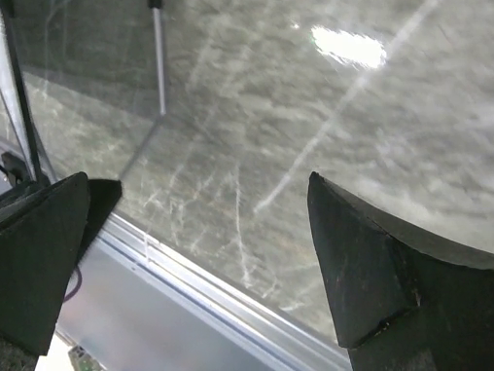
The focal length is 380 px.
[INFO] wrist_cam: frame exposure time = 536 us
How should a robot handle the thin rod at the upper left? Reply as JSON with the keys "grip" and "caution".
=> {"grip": "close gently around the shaft", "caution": "avoid bending it or pulling sideways, as it may be attached to something"}
left or right for the spot seen at <157, 20>
=> left
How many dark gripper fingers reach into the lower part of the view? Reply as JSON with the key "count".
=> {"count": 2}
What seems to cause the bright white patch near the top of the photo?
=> Light reflecting off the shiny surface
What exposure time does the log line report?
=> 536 us
Tell me the distance between the camera and the spot seen at <157, 20>. Measure in cm.
=> 30.1
